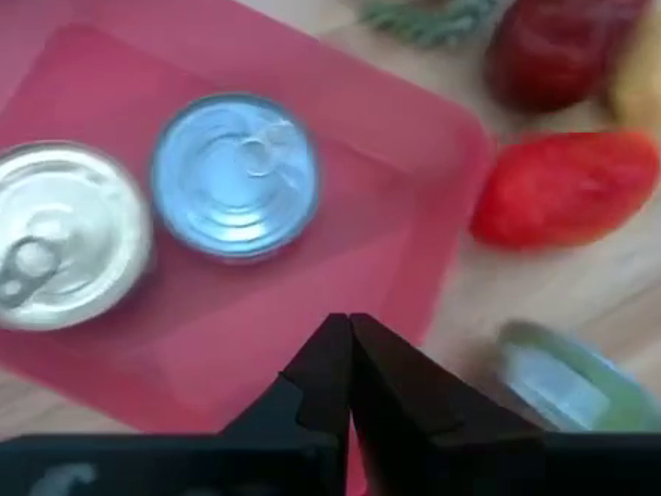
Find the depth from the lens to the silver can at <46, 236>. The silver can at <46, 236> sits about 20.6cm away.
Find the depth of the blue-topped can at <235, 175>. The blue-topped can at <235, 175> sits about 24.0cm away.
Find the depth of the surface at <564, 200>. The surface at <564, 200> sits about 24.5cm away.
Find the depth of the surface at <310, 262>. The surface at <310, 262> sits about 27.1cm away.
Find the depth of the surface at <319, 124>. The surface at <319, 124> sits about 28.6cm away.
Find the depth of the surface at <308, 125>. The surface at <308, 125> sits about 28.8cm away.
